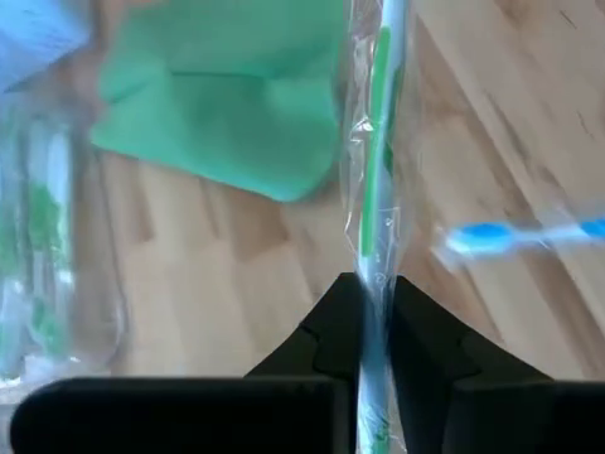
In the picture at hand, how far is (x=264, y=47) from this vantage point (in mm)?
291

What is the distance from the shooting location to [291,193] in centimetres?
24.9

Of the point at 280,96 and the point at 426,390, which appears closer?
the point at 426,390

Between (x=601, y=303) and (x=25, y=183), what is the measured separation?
0.392m

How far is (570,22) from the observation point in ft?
0.746

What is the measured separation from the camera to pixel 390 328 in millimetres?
88

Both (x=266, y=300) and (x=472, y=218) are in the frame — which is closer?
(x=472, y=218)

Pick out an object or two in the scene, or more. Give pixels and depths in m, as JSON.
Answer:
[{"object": "green toothbrush", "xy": [373, 189], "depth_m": 0.116}]

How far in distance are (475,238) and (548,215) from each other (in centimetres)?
4.0

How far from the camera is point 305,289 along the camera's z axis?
24.4cm

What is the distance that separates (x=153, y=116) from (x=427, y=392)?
27.8 cm

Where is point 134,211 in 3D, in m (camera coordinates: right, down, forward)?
(-0.121, -0.011, 0.305)

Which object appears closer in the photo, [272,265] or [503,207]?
[503,207]

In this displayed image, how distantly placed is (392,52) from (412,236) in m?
0.125

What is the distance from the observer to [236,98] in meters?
0.280

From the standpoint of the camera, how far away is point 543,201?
0.209 m

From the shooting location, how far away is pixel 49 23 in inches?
13.17

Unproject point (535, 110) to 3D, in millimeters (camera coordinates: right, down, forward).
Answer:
(133, -67, 223)
